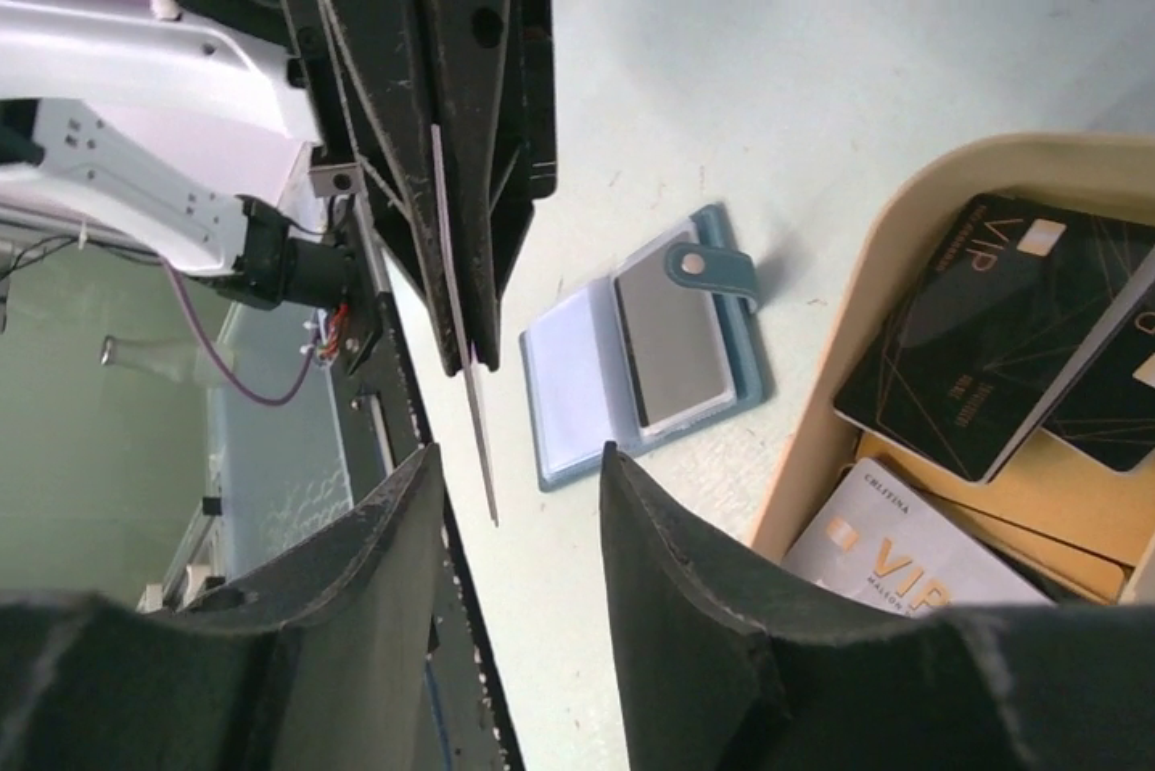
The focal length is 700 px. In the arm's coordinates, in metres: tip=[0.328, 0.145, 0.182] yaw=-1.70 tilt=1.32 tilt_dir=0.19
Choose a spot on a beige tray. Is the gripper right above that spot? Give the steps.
Beige tray: pixel (1130, 177)
Where the gripper would land: (856, 508)
Offset right in the image ≈ 0.091 m
Offset up in the image ≈ 0.080 m
Image right, in the arm's axes = (cos(yaw), sin(yaw)) = (cos(-1.70), sin(-1.70)) = (-0.129, -0.992)
Image up, in the arm's axes = (-sin(yaw), cos(yaw)) = (0.992, -0.129)
Move = offset right × image right + offset up × image up = 0.091 × (-0.129, -0.992) + 0.080 × (0.992, -0.129) = (0.068, -0.101) m
Target = tip + move = (0.328, 0.145) + (0.068, -0.101) = (0.396, 0.044) m
Distance to move = √(0.068² + (-0.101)²) = 0.122 m
Lined up (within 0.02 m)? 0.122 ≥ 0.02, so no
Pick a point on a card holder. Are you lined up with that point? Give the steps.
Card holder: pixel (642, 369)
Where the gripper would land: (856, 508)
Offset right in the image ≈ -0.107 m
Offset up in the image ≈ 0.079 m
Image right, in the arm's axes = (cos(yaw), sin(yaw)) = (cos(-1.70), sin(-1.70)) = (-0.129, -0.992)
Image up, in the arm's axes = (-sin(yaw), cos(yaw)) = (0.992, -0.129)
Move = offset right × image right + offset up × image up = -0.107 × (-0.129, -0.992) + 0.079 × (0.992, -0.129) = (0.092, 0.096) m
Target = tip + move = (0.328, 0.145) + (0.092, 0.096) = (0.420, 0.241) m
Distance to move = √(0.092² + 0.096²) = 0.133 m
Lined up (within 0.02 m)? 0.133 ≥ 0.02, so no
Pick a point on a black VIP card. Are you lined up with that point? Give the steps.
Black VIP card: pixel (969, 358)
Where the gripper would land: (856, 508)
Offset right in the image ≈ 0.045 m
Offset up in the image ≈ 0.041 m
Image right, in the arm's axes = (cos(yaw), sin(yaw)) = (cos(-1.70), sin(-1.70)) = (-0.129, -0.992)
Image up, in the arm's axes = (-sin(yaw), cos(yaw)) = (0.992, -0.129)
Move = offset right × image right + offset up × image up = 0.045 × (-0.129, -0.992) + 0.041 × (0.992, -0.129) = (0.035, -0.050) m
Target = tip + move = (0.328, 0.145) + (0.035, -0.050) = (0.363, 0.095) m
Distance to move = √(0.035² + (-0.050)²) = 0.061 m
Lined up (within 0.02 m)? 0.061 ≥ 0.02, so no
